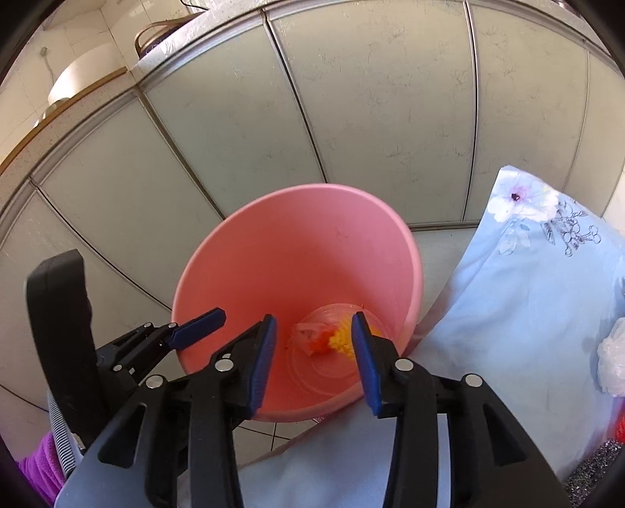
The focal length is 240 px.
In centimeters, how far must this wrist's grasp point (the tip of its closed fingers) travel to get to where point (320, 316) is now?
28.1

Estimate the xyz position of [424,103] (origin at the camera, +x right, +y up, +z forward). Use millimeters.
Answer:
(239, 329, 395)

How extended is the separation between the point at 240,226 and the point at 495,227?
263 millimetres

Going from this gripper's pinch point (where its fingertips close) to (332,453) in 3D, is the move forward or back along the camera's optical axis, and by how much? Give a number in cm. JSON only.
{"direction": "back", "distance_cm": 2.3}

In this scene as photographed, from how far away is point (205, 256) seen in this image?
0.799 feet

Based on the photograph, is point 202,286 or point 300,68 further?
point 300,68

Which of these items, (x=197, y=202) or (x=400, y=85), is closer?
(x=400, y=85)

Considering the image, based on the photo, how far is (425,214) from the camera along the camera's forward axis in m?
0.66

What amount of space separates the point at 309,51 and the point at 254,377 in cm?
52.1

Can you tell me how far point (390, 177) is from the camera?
1.892ft

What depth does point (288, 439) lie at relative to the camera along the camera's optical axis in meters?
0.49

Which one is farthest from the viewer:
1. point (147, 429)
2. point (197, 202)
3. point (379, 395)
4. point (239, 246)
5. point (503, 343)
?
point (197, 202)

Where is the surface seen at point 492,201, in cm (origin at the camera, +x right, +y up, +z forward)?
(17.7, 5.5, 18.4)

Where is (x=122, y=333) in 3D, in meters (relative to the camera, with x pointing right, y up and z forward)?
(-0.423, -0.168, 0.391)

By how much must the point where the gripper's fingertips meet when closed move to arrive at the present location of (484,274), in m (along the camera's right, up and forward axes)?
(0.122, 0.024, 0.012)

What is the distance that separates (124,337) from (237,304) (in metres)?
0.16

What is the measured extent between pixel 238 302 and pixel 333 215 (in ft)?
0.51

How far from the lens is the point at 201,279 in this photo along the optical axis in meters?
0.24

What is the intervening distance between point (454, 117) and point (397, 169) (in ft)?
0.67

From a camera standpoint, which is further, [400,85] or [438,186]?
[438,186]

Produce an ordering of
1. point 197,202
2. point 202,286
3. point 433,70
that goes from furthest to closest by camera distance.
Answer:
point 197,202
point 433,70
point 202,286

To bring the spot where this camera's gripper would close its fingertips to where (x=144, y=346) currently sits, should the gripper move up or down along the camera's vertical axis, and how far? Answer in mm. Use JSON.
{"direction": "down", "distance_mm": 27}

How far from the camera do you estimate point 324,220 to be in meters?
0.28

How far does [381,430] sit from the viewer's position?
0.11 metres

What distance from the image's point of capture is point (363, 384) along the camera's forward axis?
8.4 centimetres

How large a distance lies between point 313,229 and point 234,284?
11.8 cm

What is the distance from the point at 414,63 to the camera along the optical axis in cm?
32.7
